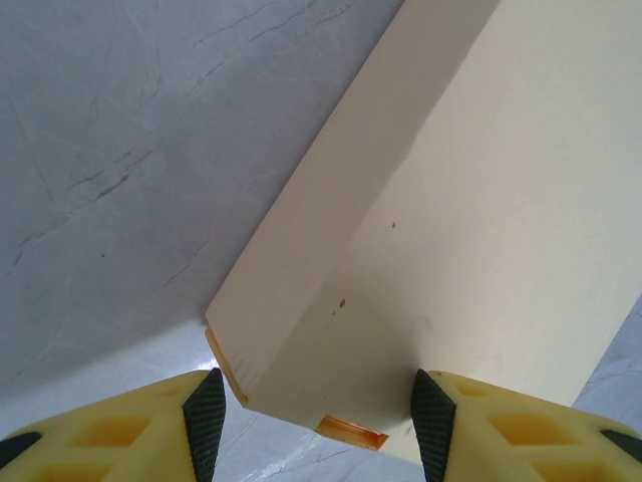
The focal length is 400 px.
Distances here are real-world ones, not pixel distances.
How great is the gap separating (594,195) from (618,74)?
29 millimetres

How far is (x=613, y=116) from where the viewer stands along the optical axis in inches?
3.81

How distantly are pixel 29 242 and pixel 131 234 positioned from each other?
0.071ft

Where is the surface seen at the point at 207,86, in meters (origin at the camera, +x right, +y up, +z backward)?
(-0.027, 0.038, -0.097)

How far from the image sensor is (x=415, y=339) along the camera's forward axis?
8.8cm

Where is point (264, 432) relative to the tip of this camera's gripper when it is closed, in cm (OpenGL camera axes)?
(-1.8, -2.7, -3.6)

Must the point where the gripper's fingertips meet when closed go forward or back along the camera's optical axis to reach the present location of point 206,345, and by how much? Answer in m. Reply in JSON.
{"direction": "forward", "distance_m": 0.021}

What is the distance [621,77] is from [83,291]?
14.1 centimetres

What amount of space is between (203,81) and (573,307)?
116 mm

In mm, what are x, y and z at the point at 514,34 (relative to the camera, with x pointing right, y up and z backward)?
(41, 43, -81)

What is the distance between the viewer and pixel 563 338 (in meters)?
0.11

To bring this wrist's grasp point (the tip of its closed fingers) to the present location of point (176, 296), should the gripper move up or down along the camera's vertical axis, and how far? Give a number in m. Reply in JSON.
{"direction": "up", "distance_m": 0.020}

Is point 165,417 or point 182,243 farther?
point 182,243

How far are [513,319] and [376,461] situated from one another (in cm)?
9.1

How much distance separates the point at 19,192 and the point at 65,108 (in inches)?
0.83

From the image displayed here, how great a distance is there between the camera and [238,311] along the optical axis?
9.5 cm

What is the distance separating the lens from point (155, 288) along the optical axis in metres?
0.10

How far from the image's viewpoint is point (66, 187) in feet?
0.29

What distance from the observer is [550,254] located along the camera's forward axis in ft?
0.33

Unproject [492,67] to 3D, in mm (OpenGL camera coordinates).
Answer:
(37, 36, -81)

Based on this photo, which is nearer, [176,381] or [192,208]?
[176,381]

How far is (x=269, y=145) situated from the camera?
107 millimetres

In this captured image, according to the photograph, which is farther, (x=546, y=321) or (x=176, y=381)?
(x=546, y=321)

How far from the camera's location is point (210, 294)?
0.361ft

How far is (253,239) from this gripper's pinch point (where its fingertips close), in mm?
43
